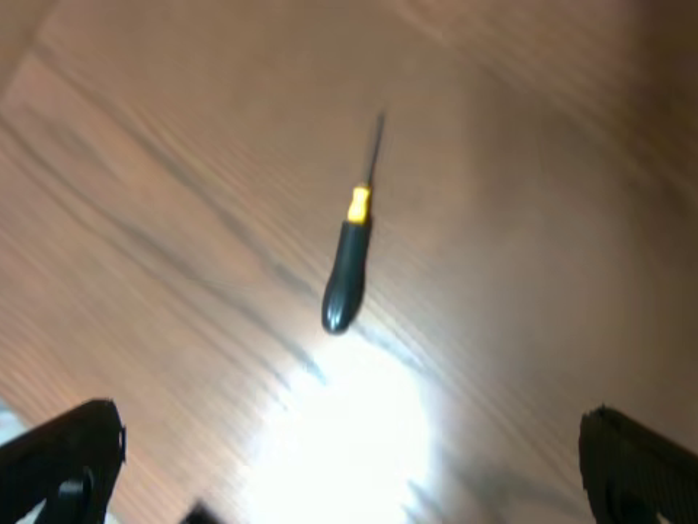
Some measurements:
Prompt: Please tell me the depth of the spot at (647, 236) as seen from the camera.
Response: Roughly 29.2 cm.

Prompt: Tell which is farther away: the spot at (121, 117) or the spot at (393, 79).
Response: The spot at (121, 117) is more distant.

Prompt: Say which is more distant from the camera: the spot at (346, 70) or the spot at (114, 345).
Response: The spot at (114, 345) is more distant.

Prompt: Tell me the distance between the spot at (393, 79) and the spot at (186, 425).
Response: The distance is about 30.2 cm.

Prompt: Distance from the spot at (114, 345) to the spot at (647, 236)?
Response: My estimate is 39.7 cm.

Prompt: From the spot at (121, 117), how far is the spot at (346, 70)?
Response: 18.5 cm or so.

Prompt: If I'm looking through this camera, how far away is the spot at (310, 112)?
Response: The camera is 33.9 cm from the spot at (310, 112).

